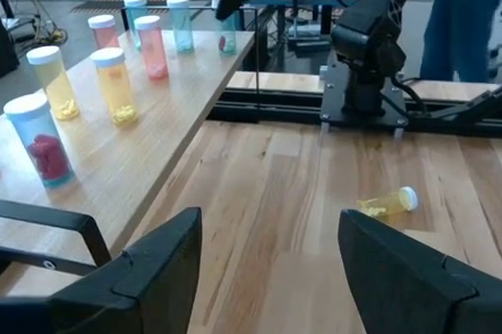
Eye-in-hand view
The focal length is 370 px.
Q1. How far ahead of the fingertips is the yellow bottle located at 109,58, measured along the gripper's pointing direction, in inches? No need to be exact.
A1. approx. 8 inches

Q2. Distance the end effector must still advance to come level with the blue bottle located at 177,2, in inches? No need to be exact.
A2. approx. 14 inches

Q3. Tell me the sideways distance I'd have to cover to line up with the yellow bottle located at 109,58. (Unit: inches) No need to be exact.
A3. 5 inches left

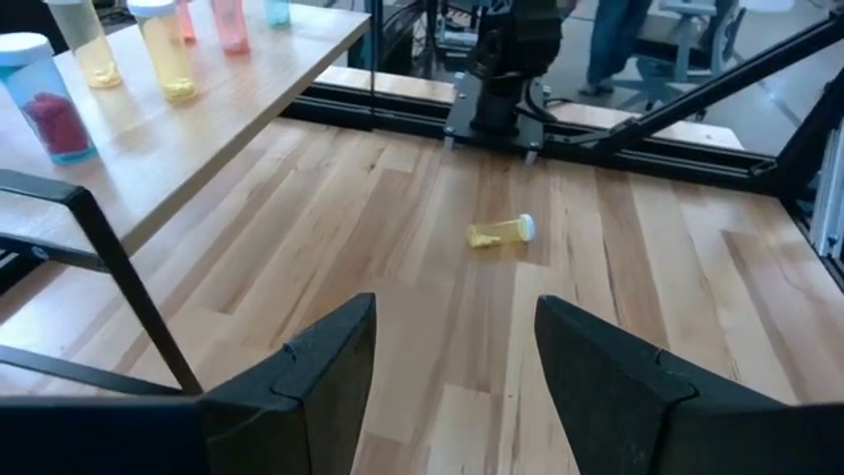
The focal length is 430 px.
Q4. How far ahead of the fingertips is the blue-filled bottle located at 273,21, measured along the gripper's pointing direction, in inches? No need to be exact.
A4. approx. 14 inches

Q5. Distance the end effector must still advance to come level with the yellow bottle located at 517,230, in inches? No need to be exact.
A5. approx. 12 inches

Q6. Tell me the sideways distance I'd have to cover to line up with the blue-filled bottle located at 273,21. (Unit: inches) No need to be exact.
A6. 6 inches left

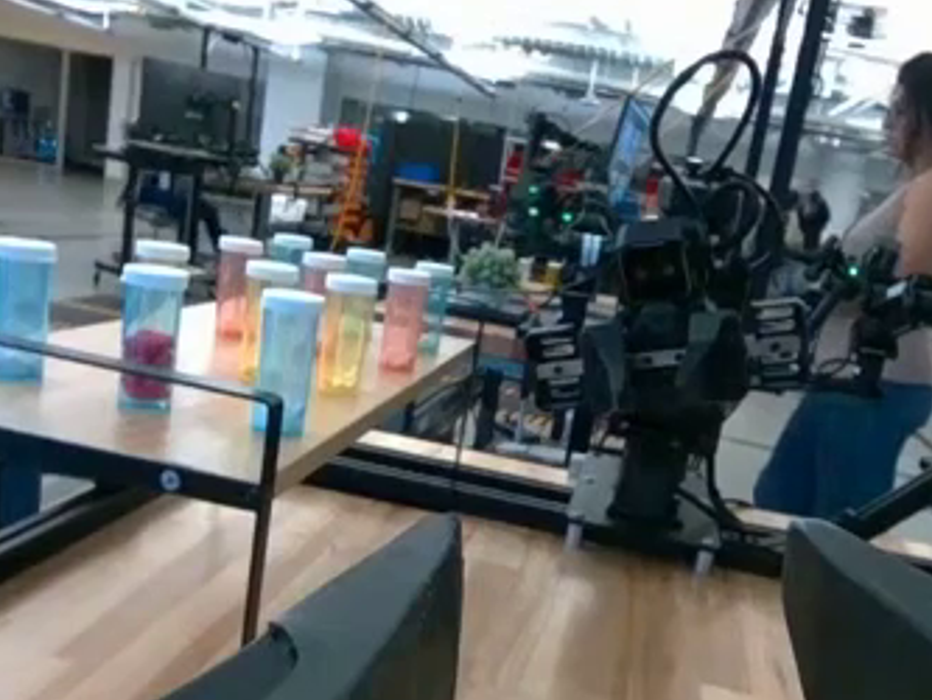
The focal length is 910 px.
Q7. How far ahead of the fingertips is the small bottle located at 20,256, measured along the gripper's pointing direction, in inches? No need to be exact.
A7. approx. 11 inches

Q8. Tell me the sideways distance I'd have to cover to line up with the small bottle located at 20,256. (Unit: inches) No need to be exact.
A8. 9 inches left

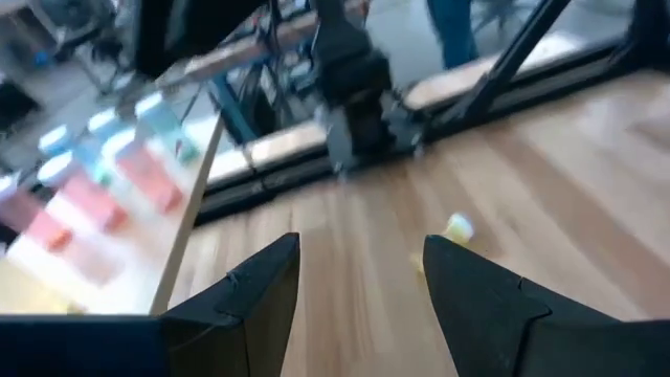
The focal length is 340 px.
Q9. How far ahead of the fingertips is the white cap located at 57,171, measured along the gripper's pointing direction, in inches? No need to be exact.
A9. approx. 5 inches

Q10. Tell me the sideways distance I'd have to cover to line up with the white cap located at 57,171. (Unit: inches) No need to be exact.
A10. 8 inches left

